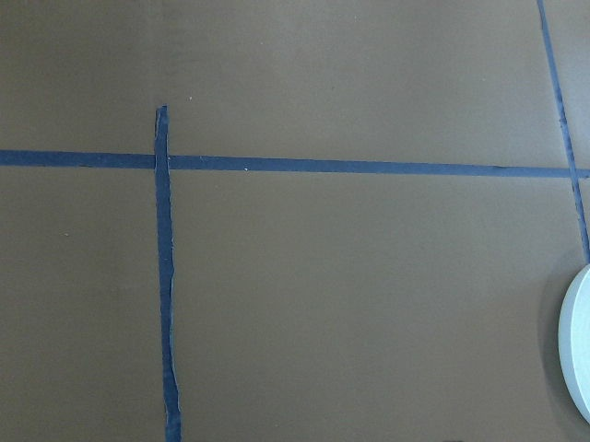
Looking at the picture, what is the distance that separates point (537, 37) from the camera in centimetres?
44.8

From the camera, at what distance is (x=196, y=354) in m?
0.27

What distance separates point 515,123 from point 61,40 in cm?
39.0

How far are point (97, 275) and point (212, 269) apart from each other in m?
0.07

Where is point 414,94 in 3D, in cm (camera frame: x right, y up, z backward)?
(10.4, 11.3, -37.4)

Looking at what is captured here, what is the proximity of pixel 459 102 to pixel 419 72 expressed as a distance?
1.87 inches

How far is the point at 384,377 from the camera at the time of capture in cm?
31.9

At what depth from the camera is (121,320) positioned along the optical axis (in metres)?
0.26

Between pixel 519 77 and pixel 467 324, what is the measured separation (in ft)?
0.83

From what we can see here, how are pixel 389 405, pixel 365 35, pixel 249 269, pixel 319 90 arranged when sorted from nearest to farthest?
pixel 249 269
pixel 389 405
pixel 319 90
pixel 365 35

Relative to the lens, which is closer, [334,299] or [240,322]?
[240,322]

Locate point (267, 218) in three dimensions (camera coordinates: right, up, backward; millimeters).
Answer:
(-20, 4, -306)

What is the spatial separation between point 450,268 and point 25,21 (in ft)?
1.16

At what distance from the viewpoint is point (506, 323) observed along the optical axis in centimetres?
37.0

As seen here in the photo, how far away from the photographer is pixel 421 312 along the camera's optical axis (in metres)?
0.34

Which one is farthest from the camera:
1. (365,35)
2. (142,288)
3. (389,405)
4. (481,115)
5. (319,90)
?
(481,115)

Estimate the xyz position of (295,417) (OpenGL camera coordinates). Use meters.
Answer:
(0.000, -0.132, -0.290)

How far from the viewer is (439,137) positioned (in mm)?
376

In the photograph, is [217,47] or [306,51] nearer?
[217,47]

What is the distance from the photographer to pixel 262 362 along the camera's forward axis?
0.946ft

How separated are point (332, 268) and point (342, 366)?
71mm

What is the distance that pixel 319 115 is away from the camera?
0.34m
